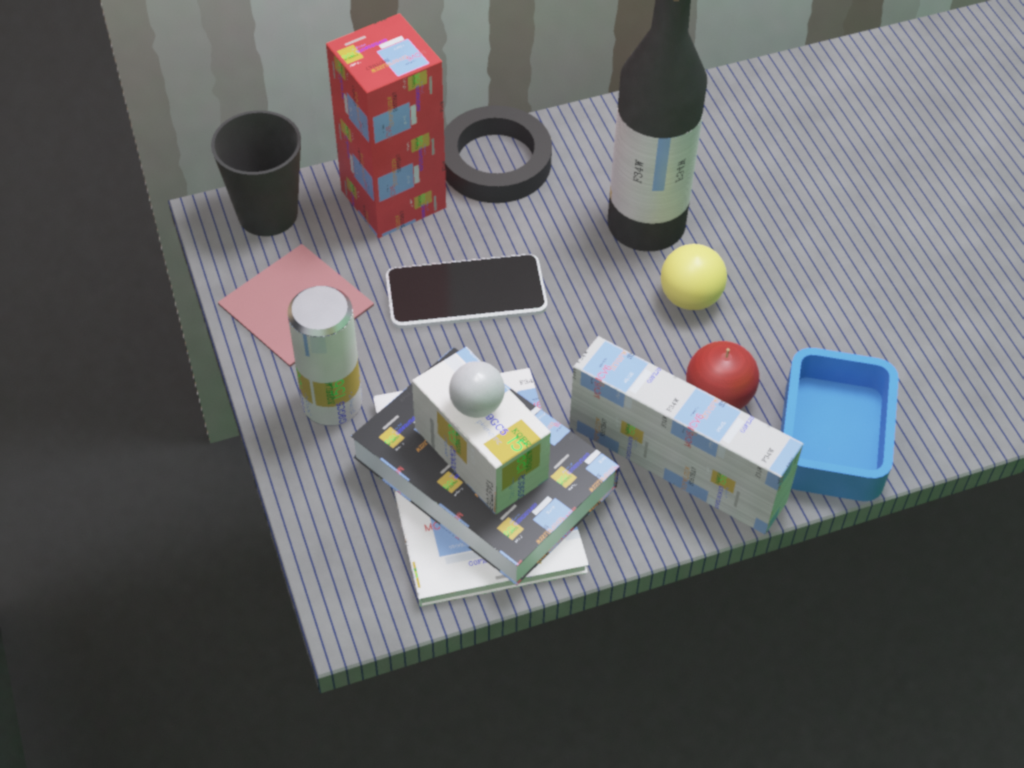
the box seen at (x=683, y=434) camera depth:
4 ft
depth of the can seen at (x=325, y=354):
4 ft
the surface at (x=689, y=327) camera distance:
5 ft
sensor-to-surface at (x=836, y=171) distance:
5 ft
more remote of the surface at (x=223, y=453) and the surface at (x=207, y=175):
the surface at (x=223, y=453)
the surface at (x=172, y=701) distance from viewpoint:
6 ft
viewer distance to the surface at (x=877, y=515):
5 ft
